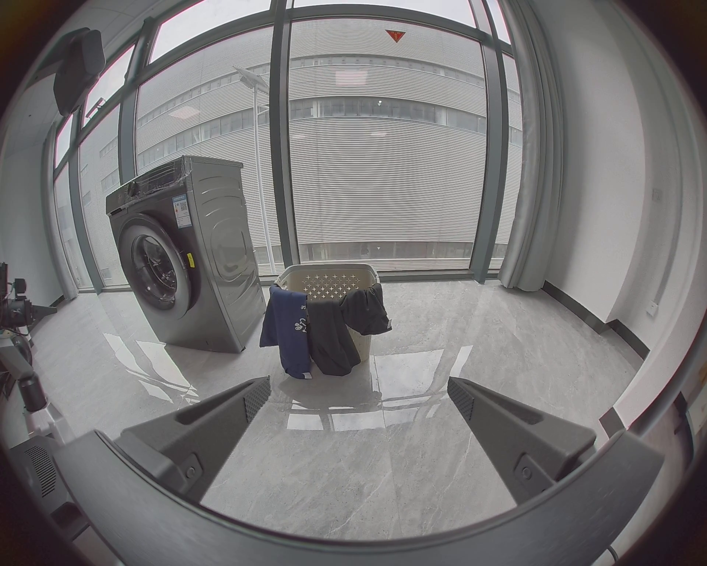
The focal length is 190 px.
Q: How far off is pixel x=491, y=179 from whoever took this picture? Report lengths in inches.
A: 44.0 inches.
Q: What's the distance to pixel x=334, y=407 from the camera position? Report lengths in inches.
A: It's about 23.3 inches away.
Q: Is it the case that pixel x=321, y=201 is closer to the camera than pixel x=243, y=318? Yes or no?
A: No
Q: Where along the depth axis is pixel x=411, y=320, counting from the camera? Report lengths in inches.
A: It's 40.4 inches away.
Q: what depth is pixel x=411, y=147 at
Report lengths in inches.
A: That's 43.2 inches.
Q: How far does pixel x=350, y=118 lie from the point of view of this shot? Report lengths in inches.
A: 39.2 inches from the camera.
